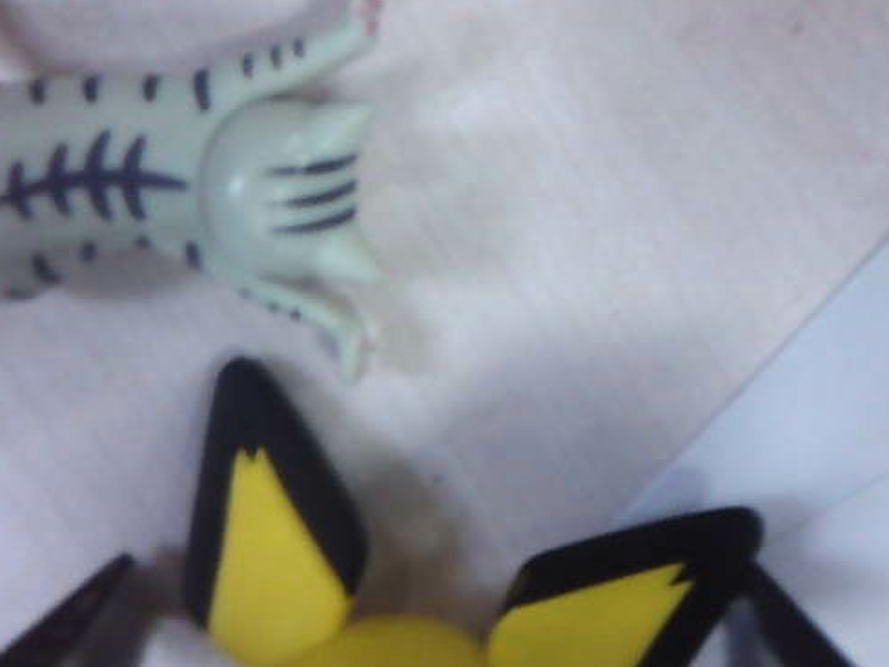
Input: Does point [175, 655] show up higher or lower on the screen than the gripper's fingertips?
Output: lower
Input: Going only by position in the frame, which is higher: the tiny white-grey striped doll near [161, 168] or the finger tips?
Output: the tiny white-grey striped doll near [161, 168]
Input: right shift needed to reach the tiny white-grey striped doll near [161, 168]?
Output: no
